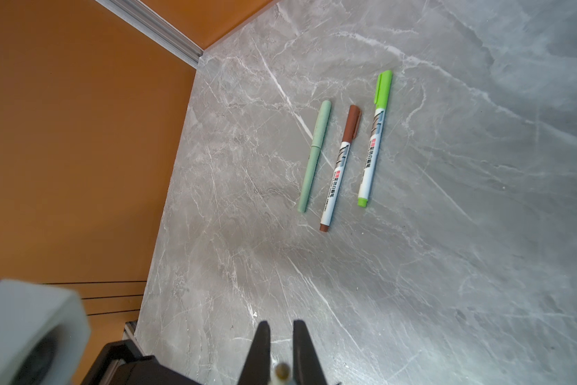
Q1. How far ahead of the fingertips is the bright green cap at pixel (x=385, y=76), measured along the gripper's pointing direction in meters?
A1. 0.217

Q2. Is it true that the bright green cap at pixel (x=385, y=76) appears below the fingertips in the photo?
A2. no

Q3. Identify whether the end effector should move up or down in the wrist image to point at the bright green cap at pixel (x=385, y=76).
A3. up

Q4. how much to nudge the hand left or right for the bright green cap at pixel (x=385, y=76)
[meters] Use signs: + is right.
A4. 0.108

